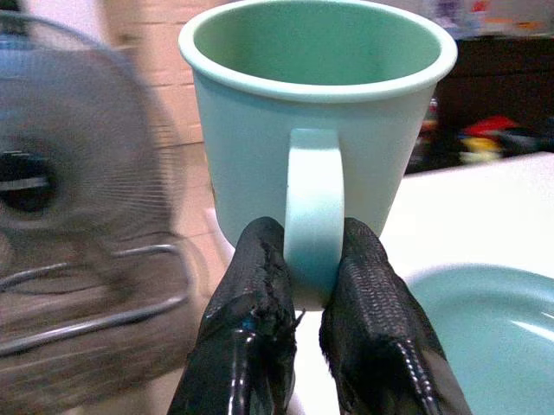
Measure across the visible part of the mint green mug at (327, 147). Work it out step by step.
Physical size: about 7.4 cm
Edges: (197, 91), (400, 179)
Size in pixels = sqrt((400 - 197)^2 + (179 - 91)^2) = 221 px
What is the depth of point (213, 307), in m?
0.065
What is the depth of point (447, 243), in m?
0.404
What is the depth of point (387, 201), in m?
0.130
